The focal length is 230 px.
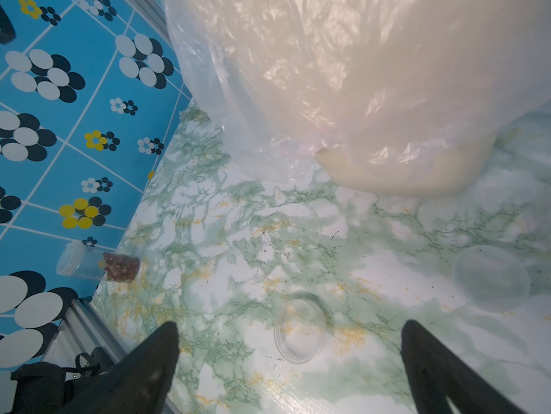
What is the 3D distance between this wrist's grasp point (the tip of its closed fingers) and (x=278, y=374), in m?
0.231

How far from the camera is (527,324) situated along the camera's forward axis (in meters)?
0.191

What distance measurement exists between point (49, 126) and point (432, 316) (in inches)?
30.78

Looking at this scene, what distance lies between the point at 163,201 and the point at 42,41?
39.8 centimetres

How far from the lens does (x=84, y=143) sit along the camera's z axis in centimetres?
58.6

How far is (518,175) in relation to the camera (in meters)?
0.229

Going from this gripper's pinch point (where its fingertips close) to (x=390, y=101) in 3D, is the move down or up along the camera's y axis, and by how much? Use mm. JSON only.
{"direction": "up", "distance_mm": 88}

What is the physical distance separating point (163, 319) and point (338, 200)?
1.154ft

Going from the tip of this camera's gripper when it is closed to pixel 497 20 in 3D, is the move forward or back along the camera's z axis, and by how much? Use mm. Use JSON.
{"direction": "back", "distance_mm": 32}

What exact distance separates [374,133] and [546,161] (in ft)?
0.855

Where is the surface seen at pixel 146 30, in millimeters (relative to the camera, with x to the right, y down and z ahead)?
(-352, -450, 633)

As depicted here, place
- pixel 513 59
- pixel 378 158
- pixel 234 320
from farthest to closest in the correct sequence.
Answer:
pixel 234 320, pixel 378 158, pixel 513 59

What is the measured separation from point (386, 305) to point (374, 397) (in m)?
0.082

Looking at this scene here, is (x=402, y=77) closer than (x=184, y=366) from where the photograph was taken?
Yes

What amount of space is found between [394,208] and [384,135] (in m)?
0.209

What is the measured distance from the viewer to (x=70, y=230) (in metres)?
0.592

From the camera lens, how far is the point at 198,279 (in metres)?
0.404

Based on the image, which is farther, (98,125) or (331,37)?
(98,125)

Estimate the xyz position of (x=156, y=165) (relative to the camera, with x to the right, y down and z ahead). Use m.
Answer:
(-0.362, -0.120, 0.718)

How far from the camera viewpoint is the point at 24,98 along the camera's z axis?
0.503 meters

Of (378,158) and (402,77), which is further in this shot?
(378,158)

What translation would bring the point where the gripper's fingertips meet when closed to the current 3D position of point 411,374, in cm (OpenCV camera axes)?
(4.5, 0.7, -1.4)

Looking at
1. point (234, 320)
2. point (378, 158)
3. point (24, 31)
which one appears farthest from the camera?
point (24, 31)

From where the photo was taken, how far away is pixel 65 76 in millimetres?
541

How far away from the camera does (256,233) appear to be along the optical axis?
0.375m

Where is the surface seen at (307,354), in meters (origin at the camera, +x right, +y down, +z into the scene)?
(0.039, 0.160, 0.272)

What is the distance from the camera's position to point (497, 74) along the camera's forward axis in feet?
0.242
